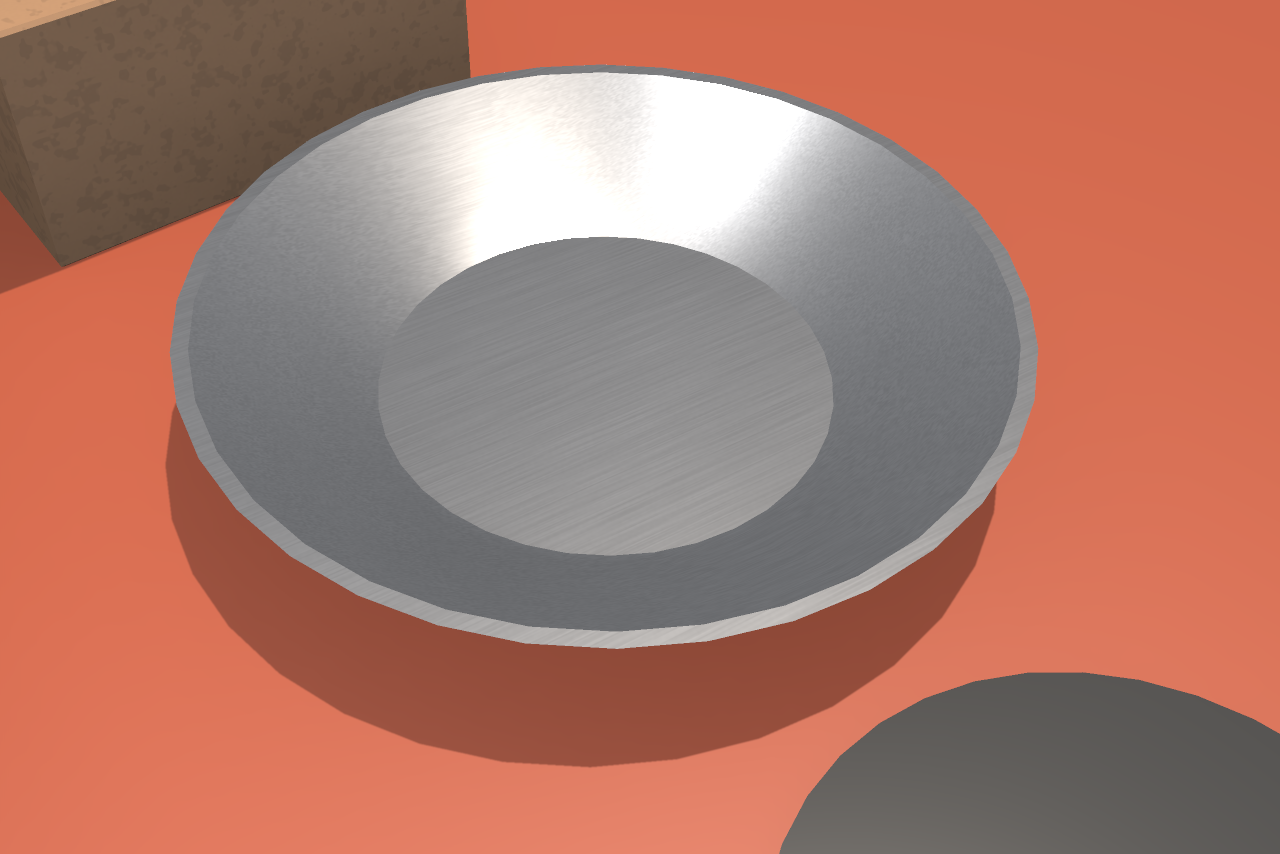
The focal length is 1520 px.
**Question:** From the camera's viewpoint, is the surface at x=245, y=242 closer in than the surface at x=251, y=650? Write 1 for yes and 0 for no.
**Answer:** 0

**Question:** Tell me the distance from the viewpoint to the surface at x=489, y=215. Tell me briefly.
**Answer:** Estimated at 31.0 centimeters.

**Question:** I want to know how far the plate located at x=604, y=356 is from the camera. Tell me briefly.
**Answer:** I'd estimate 28.7 centimeters.

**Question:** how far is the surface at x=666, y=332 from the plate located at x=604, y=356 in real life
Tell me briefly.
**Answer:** Somewhere around 1.4 centimeters.

